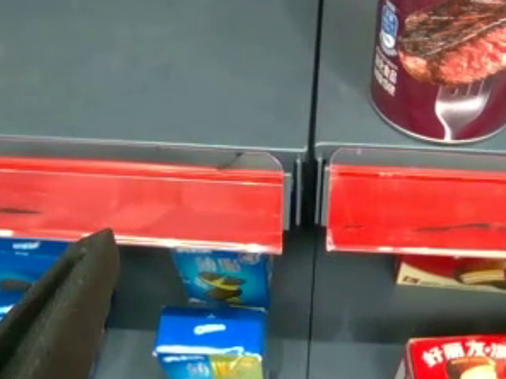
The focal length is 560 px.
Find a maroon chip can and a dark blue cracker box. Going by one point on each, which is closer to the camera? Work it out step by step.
Maroon chip can: at (465, 11), depth ≈ 18.4 cm
Dark blue cracker box: at (207, 350), depth ≈ 47.1 cm
Comparison: 18.4 < 47.1
Closer: maroon chip can
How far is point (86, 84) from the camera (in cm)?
26.1
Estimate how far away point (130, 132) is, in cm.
24.6
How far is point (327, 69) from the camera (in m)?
0.259
